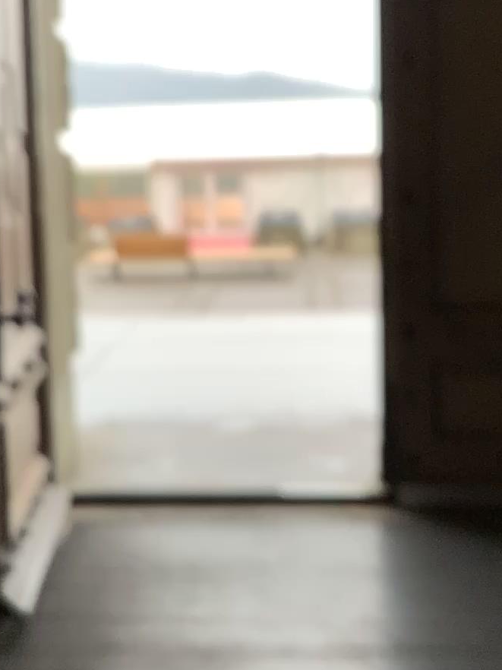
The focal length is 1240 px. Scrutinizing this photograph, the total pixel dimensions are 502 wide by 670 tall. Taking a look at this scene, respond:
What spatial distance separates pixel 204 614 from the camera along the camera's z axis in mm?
3862

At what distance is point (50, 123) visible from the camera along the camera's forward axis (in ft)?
15.6

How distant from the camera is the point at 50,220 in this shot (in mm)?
4819

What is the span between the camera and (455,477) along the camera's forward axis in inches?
194

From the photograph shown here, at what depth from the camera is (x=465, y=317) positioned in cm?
486

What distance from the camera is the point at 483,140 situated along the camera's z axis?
476 cm

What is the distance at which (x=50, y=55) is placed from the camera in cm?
473

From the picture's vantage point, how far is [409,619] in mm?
3785

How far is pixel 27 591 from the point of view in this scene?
13.3 feet
